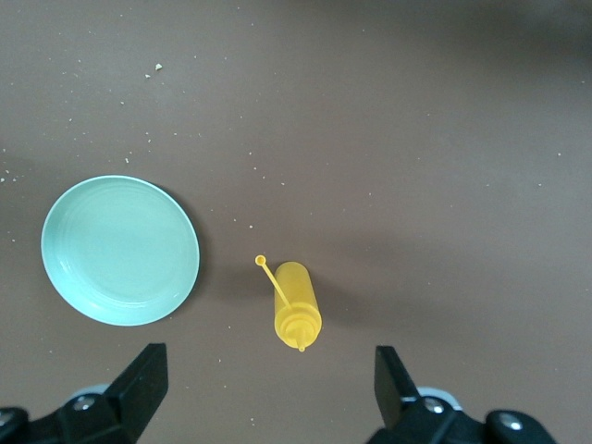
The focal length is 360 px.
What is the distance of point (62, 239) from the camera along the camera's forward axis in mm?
457

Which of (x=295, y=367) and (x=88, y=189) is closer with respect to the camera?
(x=88, y=189)

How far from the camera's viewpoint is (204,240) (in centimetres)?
47.9

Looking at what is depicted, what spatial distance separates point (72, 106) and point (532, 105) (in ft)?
1.92

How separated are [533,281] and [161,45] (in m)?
0.59

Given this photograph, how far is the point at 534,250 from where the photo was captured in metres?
0.50

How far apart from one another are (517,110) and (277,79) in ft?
1.03

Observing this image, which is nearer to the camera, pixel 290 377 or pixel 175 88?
pixel 175 88

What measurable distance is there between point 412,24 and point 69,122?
0.44 meters

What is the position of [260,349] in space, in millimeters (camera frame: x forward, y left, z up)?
(513, 54, -180)

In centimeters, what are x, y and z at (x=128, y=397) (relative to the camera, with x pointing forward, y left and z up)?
(11.6, 5.5, -5.7)

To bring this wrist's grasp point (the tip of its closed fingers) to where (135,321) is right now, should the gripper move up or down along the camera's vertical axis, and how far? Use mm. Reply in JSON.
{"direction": "down", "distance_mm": 71}

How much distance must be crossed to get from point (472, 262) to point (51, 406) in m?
0.64

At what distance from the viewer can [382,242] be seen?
488 mm

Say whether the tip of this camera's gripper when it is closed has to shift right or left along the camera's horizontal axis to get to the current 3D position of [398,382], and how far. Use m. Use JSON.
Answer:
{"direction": "right", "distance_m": 0.044}

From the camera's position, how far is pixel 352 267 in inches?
19.43

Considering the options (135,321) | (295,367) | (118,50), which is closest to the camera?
(118,50)

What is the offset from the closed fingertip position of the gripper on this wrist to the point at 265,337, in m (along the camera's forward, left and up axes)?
(0.346, 0.036, -0.102)

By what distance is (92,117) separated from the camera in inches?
17.47

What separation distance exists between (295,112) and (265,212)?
0.13 m

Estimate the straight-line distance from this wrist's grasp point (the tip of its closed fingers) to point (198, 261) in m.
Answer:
0.32

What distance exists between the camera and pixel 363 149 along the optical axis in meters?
0.46

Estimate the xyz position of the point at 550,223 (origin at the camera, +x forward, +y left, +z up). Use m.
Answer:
(0.493, -0.351, 0.000)

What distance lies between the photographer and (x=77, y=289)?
0.47m

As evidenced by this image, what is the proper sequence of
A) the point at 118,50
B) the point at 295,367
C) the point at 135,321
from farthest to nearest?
the point at 295,367 > the point at 135,321 > the point at 118,50

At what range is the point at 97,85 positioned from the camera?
1.434 feet
